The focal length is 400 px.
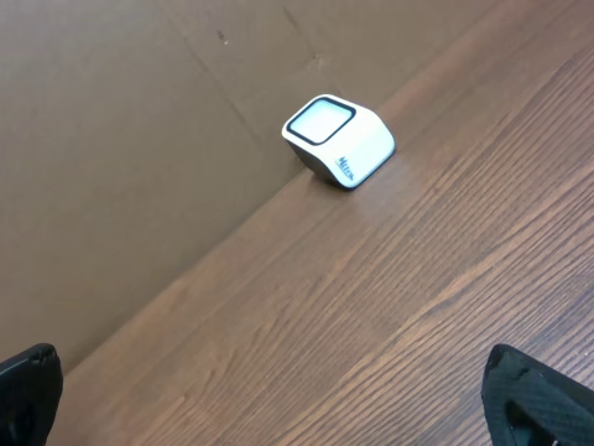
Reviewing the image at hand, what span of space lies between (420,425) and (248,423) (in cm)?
14.3

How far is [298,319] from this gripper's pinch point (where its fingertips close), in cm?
29.5

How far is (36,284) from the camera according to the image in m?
0.580

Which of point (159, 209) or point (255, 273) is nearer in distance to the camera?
point (255, 273)

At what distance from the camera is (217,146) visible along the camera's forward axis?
604 mm

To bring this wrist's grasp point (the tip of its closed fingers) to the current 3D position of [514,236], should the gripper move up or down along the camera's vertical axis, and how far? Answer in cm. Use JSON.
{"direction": "up", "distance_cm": 2.4}

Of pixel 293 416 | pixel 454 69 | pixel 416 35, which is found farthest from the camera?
pixel 416 35

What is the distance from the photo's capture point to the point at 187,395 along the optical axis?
1.295 ft

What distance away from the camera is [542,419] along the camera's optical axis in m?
0.072

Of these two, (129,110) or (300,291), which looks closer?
(300,291)

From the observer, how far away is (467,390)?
24.5cm

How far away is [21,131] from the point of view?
1.689ft

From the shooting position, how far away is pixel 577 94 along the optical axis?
1.287 ft

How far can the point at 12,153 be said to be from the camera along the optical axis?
0.519 metres

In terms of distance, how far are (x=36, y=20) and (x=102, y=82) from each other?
103 millimetres

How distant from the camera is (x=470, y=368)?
0.255 meters

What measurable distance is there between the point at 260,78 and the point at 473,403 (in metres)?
0.505

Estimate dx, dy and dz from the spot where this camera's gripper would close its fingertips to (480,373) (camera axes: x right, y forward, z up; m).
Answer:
(0.049, -0.003, 0.001)

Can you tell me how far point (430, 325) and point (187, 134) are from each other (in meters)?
0.439

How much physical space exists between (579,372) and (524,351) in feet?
0.094

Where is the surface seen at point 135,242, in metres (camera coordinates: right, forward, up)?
(-0.252, 0.609, -0.030)

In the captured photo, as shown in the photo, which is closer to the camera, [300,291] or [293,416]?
[293,416]

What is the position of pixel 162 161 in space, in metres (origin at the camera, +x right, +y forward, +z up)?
(-0.201, 0.586, 0.091)

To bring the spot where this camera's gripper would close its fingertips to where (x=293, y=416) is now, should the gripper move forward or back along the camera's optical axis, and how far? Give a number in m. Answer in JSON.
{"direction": "forward", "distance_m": 0.207}

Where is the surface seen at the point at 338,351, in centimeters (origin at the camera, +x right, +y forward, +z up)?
(3.3, 32.5, -10.3)

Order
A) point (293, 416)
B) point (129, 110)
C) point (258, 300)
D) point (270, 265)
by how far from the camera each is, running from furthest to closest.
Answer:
1. point (129, 110)
2. point (270, 265)
3. point (258, 300)
4. point (293, 416)

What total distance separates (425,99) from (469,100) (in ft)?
0.279
